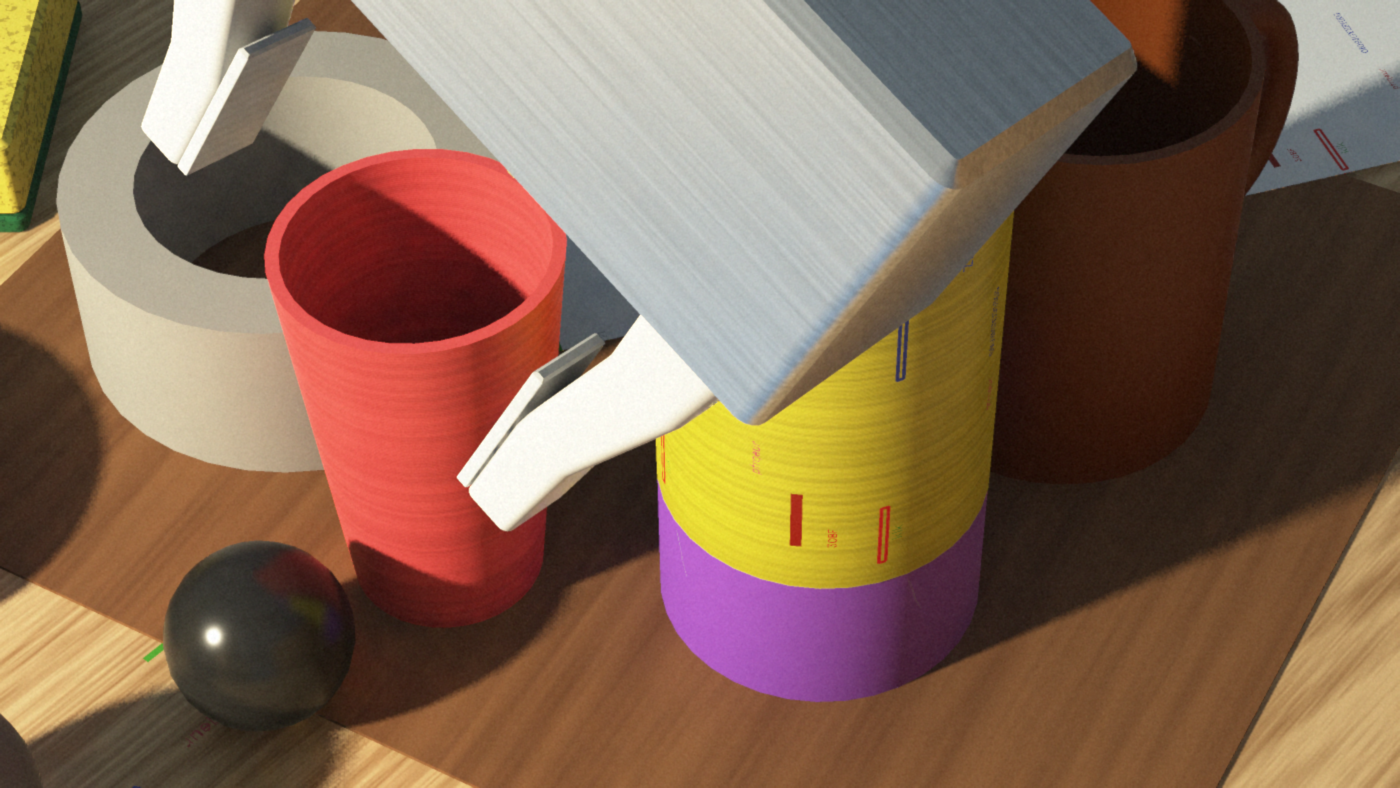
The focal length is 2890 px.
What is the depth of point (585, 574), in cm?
69.0
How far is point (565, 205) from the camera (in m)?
0.381
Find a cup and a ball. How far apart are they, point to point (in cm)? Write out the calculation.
Cup: pixel (427, 401), depth ~ 61.3 cm
Ball: pixel (259, 636), depth ~ 62.9 cm
Gap across the image ~ 6.4 cm
Depth gap = 62.9 - 61.3 = 1.6 cm
Straight-line distance = sqrt(gap across the image**2 + depth gap**2) = sqrt(6.4**2 + 1.6**2) = 6.6 cm
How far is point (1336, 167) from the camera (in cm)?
78.9
